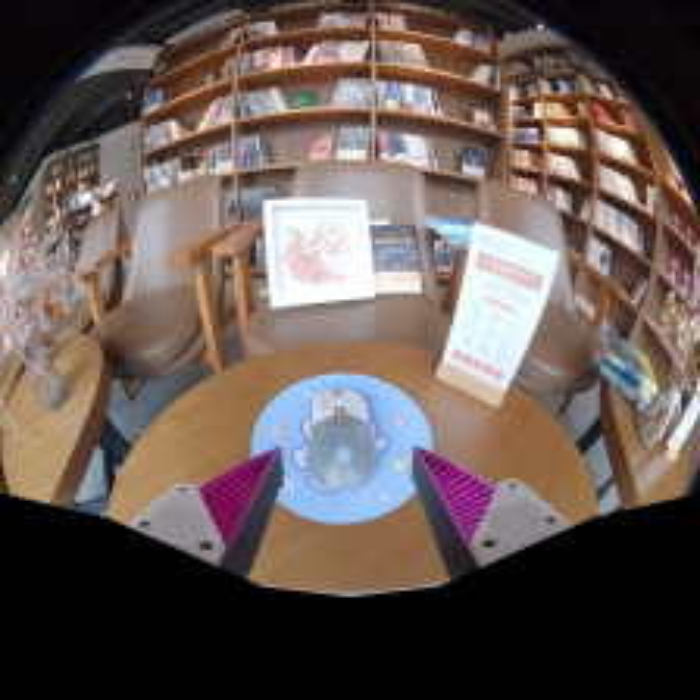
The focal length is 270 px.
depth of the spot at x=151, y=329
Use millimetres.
620 mm, roughly.
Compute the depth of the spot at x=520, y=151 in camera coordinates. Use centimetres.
I'd say 209.9 cm.
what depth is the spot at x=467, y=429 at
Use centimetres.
About 30.1 cm from the camera.
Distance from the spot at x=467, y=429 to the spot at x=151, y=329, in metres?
I'd say 0.787 m.
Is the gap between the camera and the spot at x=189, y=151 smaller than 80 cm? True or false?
false
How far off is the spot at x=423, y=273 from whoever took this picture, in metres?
The camera is 0.793 m from the spot at x=423, y=273.
